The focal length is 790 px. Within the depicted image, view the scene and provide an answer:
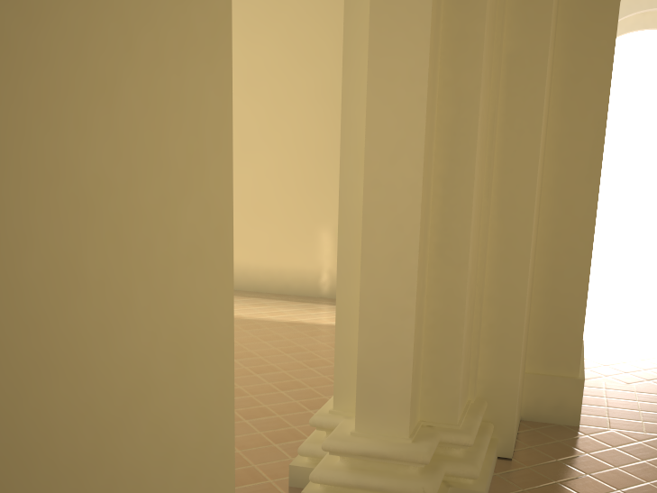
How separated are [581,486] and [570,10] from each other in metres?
3.59

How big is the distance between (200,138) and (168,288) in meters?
0.11

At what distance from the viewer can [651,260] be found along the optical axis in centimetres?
1724

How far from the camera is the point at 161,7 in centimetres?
52

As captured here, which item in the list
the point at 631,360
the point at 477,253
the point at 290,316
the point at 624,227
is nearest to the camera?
the point at 477,253

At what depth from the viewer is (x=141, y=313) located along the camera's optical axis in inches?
19.9

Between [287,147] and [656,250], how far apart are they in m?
11.6

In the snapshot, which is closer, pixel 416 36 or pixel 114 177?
pixel 114 177

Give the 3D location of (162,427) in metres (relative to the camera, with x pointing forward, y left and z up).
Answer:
(0.54, 0.11, -0.12)

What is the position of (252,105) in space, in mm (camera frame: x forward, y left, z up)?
(11886, 1080, 2001)

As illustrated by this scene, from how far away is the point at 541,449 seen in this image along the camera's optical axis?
5.96 metres

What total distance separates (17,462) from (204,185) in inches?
9.8

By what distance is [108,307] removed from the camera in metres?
0.47

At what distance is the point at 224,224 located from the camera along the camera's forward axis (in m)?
0.62

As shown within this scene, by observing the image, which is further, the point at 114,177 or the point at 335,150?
the point at 335,150

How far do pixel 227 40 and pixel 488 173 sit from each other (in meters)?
4.91

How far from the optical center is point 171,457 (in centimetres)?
55

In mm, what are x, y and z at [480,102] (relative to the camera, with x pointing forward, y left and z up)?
(4836, -915, 855)

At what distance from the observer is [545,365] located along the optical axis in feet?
21.6

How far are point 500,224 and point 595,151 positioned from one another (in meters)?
1.28

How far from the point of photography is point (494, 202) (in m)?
5.58

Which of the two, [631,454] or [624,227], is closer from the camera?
[631,454]

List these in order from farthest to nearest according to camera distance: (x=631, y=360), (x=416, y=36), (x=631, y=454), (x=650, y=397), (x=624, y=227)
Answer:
(x=624, y=227) → (x=631, y=360) → (x=650, y=397) → (x=631, y=454) → (x=416, y=36)
